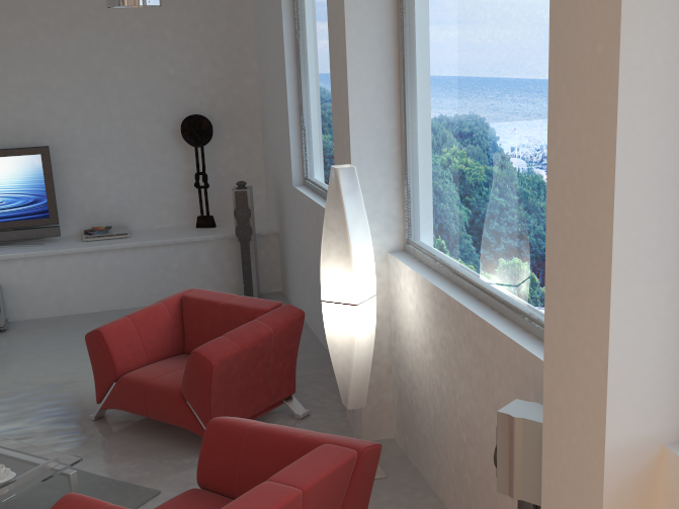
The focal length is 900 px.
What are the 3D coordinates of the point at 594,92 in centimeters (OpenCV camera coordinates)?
(71, -45, 251)

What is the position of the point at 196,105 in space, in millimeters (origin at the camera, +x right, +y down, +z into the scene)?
(-1429, -1487, 9097)

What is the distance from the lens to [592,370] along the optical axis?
8.73ft

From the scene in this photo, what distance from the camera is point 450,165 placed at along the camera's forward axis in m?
4.54

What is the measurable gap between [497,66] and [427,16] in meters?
0.90

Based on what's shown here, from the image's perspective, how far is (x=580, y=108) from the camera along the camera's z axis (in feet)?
8.51

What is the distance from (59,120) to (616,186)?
732 cm

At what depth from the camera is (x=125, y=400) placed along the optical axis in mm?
5769

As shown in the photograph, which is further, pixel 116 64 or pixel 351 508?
pixel 116 64

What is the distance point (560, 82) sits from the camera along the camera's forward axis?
2.70 metres

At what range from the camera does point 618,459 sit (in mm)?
2652

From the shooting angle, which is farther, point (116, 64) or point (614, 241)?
point (116, 64)

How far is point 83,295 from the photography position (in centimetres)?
861

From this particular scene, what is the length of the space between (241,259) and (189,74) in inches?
77.1

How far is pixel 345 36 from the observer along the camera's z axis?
5.00 meters

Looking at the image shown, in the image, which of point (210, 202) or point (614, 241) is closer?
point (614, 241)

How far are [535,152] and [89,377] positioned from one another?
4482 mm

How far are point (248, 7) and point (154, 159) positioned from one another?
1.77 meters

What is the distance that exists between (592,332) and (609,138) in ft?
1.90

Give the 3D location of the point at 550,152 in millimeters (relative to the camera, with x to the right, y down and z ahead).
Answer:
(657, -317, 2791)

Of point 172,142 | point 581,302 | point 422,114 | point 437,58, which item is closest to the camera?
point 581,302

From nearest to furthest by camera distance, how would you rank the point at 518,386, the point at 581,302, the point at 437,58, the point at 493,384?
the point at 581,302, the point at 518,386, the point at 493,384, the point at 437,58

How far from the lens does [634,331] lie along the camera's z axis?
2.57m
